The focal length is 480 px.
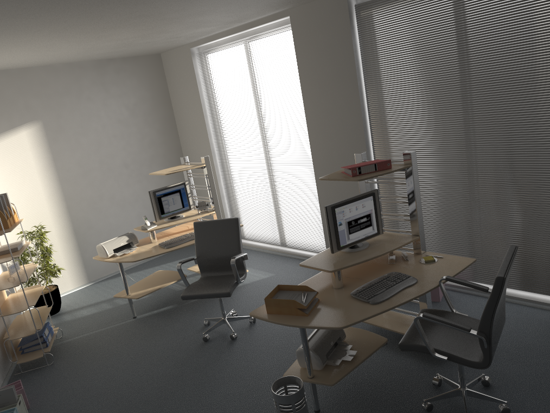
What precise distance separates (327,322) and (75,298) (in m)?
4.47

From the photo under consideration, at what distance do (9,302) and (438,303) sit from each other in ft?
13.7

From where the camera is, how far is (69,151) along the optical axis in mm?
6490

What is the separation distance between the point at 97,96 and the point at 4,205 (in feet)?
8.39

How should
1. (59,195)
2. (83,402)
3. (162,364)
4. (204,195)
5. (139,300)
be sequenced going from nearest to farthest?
(83,402) < (162,364) < (139,300) < (59,195) < (204,195)

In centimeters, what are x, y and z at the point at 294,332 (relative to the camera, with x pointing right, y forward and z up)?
(18, 448, -118)

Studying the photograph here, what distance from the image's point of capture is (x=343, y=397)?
136 inches

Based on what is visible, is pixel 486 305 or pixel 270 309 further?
pixel 270 309

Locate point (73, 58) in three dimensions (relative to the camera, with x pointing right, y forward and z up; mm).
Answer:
(-2541, 6068, 1860)

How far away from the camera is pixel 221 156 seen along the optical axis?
7.04 meters

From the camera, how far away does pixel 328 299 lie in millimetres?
3372

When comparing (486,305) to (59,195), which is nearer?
(486,305)

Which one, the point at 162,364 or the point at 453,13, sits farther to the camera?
the point at 162,364

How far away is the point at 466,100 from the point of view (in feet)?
13.7

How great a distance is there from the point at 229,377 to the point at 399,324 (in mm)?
1481

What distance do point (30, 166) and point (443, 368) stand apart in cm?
539

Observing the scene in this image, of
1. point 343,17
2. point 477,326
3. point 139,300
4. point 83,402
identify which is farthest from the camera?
point 139,300

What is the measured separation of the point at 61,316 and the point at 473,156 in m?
4.98

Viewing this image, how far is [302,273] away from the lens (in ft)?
19.1

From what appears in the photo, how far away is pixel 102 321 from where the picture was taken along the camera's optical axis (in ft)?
18.0

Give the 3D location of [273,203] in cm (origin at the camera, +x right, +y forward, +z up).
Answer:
(-3, 653, 4)

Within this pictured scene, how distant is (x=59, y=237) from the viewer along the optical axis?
648cm

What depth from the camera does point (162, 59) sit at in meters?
7.30
